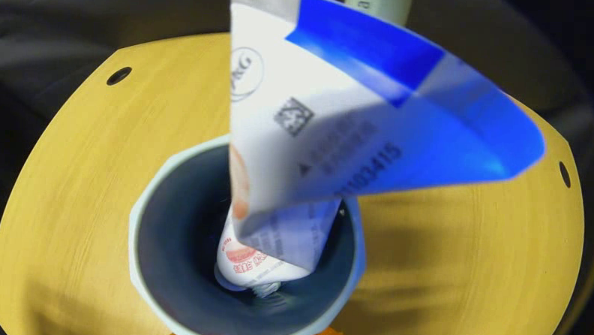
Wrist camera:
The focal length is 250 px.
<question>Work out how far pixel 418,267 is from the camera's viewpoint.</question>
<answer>Approx. 18.6 cm</answer>
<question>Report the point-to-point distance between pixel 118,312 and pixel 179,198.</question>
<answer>Approx. 20.7 cm</answer>
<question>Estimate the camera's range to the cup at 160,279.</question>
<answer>Approx. 6.2 cm</answer>
